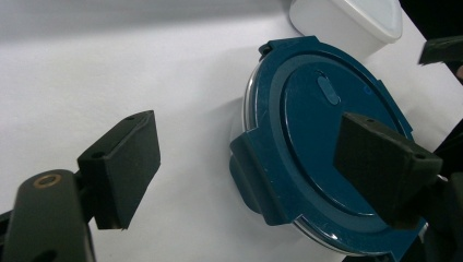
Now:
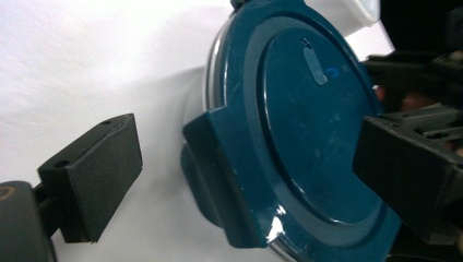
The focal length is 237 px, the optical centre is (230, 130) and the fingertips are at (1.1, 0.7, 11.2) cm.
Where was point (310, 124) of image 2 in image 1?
[325, 136]
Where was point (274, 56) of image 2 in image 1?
[293, 87]
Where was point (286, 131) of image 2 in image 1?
[306, 142]
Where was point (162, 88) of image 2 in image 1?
[212, 117]
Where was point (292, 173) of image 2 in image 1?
[310, 171]
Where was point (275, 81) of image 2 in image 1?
[294, 106]
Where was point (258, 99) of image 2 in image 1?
[281, 121]
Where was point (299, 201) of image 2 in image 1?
[317, 193]
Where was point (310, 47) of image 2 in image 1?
[324, 75]
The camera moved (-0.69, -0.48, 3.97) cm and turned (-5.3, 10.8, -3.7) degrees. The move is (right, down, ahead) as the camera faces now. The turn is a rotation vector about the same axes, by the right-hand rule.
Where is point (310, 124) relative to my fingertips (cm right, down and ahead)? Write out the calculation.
Same point in image 1: (325, 136)
Lens distortion: small
With the camera's turn undone = (325, 136) rotated by (5.3, -10.8, 3.7) degrees = (276, 119)
Disparity in x = 276 − 310 = -34 px
Pixels from centre = 276 − 230 = 46 px
Depth = (focal length × move right − pixels from centre × move ahead) / disparity = (237 × (-0.69) − 46 × 3.97) / (-34) = (-163.53 − 182.62) / (-34) = -346.15 / (-34) = 10.2 cm
Right of the camera = (x − centre x) × depth / focal length = (310 − 230) × 10.2 / 237 = 3.4 cm
Down from the camera = (y − centre y) × depth / focal length = (124 − 130) × 10.2 / 237 = -0.3 cm
Offset = (right, down, depth) − fingertips = (3.4, -0.3, 10.2) − (1.1, 0.7, 11.2) = (2.3, -1.0, -1.0) cm
Between the fingers? maybe
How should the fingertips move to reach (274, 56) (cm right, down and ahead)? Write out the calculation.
Same point in image 1: (293, 87)
Lens distortion: small
With the camera's turn undone = (293, 87) rotated by (5.3, -10.8, 3.7) degrees = (251, 68)
Disparity in x = 251 − 274 = -23 px
Pixels from centre = 251 − 230 = 21 px
Depth = (focal length × move right − pixels from centre × move ahead) / disparity = (237 × (-0.69) − 21 × 3.97) / (-23) = (-163.53 − 83.37) / (-23) = -246.9 / (-23) = 10.7 cm
Right of the camera = (x − centre x) × depth / focal length = (274 − 230) × 10.7 / 237 = 2.0 cm
Down from the camera = (y − centre y) × depth / focal length = (56 − 130) × 10.7 / 237 = -3.3 cm
Offset = (right, down, depth) − fingertips = (2.0, -3.3, 10.7) − (1.1, 0.7, 11.2) = (0.9, -4.0, -0.5) cm
Between the fingers? no
